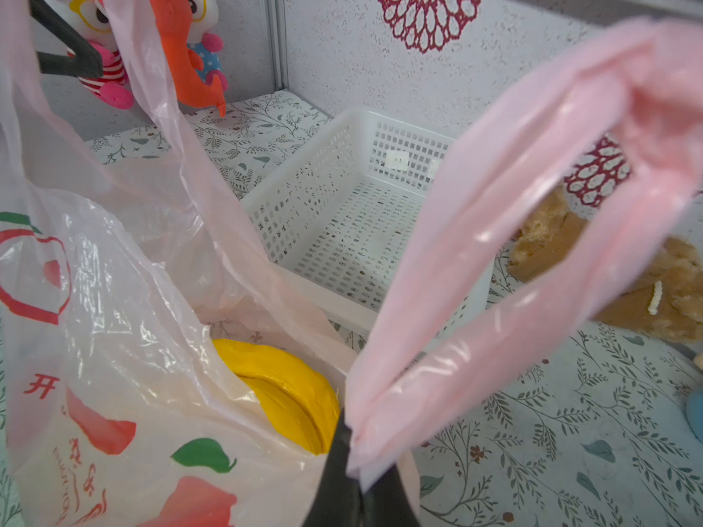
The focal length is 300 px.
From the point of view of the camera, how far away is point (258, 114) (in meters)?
0.649

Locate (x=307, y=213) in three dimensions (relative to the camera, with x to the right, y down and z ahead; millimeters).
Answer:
(-62, -67, 420)

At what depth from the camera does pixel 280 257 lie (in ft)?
1.268

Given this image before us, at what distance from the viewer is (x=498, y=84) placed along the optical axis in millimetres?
430

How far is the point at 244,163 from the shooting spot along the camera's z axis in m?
0.540

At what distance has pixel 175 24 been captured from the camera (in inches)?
17.91

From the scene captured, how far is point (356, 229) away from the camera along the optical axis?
17.95 inches

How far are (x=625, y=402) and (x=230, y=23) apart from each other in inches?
35.89

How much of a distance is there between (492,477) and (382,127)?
1.503 feet

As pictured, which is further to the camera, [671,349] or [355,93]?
[355,93]

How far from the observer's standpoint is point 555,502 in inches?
10.57

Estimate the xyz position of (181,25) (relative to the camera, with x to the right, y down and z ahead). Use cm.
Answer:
(-26.8, -35.1, 46.6)

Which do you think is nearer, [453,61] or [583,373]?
[583,373]

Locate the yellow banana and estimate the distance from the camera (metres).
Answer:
(289, 387), 0.241 metres

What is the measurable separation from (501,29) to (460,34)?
2.44 inches

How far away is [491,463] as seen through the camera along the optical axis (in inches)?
11.16

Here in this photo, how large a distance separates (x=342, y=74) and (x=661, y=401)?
28.14 inches

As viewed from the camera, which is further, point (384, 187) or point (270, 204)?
point (384, 187)
